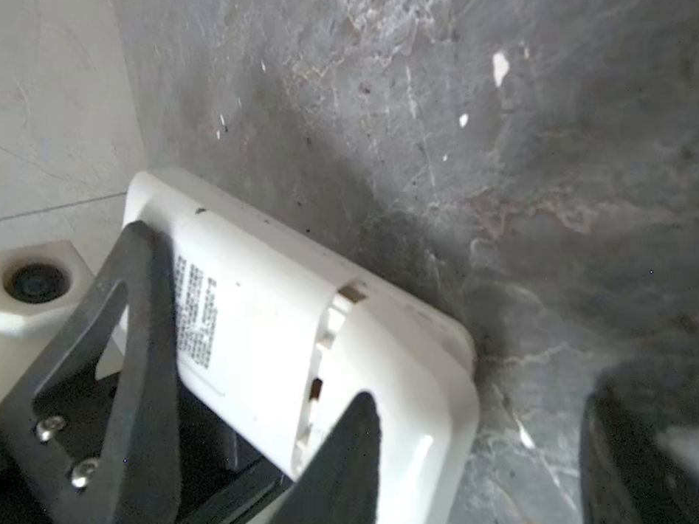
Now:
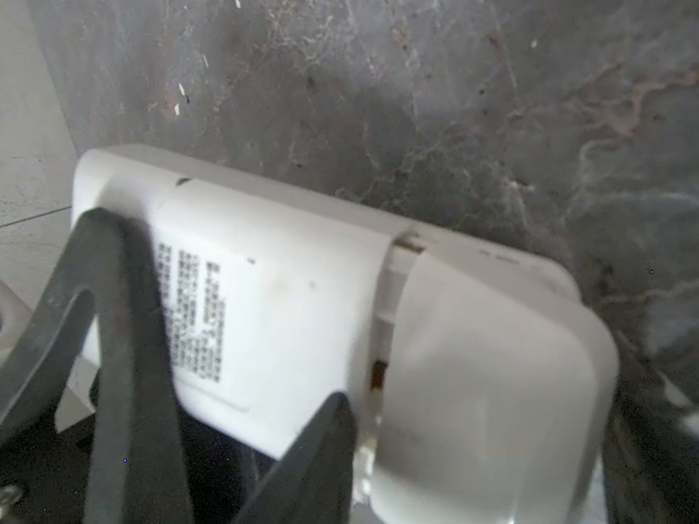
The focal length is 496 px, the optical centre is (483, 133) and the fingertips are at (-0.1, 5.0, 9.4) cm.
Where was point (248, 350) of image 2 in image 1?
[229, 350]
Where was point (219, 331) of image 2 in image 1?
[211, 330]
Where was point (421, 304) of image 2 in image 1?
[350, 343]
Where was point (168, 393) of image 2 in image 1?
[171, 370]
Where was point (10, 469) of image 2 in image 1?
[60, 403]
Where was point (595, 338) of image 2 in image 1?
[459, 392]
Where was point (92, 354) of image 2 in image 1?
[124, 329]
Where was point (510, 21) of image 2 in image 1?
[431, 138]
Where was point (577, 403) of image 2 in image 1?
[438, 433]
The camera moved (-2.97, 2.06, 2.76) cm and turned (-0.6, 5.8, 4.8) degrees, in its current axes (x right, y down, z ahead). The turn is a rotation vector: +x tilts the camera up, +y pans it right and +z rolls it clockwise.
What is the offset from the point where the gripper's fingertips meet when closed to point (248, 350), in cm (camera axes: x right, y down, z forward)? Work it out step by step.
In image 1: (229, 350)
Lens distortion: small
With the camera's turn undone = (229, 350) rotated by (0.6, -5.8, -4.8) degrees = (184, 380)
Parallax in x = 184 - 248 = -64 px
Pixels from centre = 184 - 483 = -299 px
Depth = (focal length * move right - pixels from centre * move ahead) / parallax = (496 * (-2.97) - (-299) * 2.76) / (-64) = (-1473.12 - (-825.24)) / (-64) = -647.88 / (-64) = 10.1 cm
Right of the camera ~ -4.8 cm
Down from the camera ~ 4.1 cm
From the fingertips = (right, down, depth) - fingertips = (-4.8, 4.1, 10.1) - (-0.1, 5.0, 9.4) = (-4.7, -0.9, 0.7) cm
Would the fingertips close on that exact spot? maybe
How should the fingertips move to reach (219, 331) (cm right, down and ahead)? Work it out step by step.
In image 1: (211, 330)
Lens distortion: small
With the camera's turn undone = (211, 330) rotated by (0.6, -5.8, -4.8) degrees = (162, 362)
Parallax in x = 162 - 219 = -57 px
Pixels from centre = 162 - 483 = -321 px
Depth = (focal length * move right - pixels from centre * move ahead) / parallax = (496 * (-2.97) - (-321) * 2.76) / (-57) = (-1473.12 - (-885.96)) / (-57) = -587.16 / (-57) = 10.3 cm
Right of the camera ~ -5.5 cm
Down from the camera ~ 3.8 cm
From the fingertips = (right, down, depth) - fingertips = (-5.5, 3.8, 10.3) - (-0.1, 5.0, 9.4) = (-5.4, -1.2, 0.9) cm
Would the fingertips close on that exact spot? no
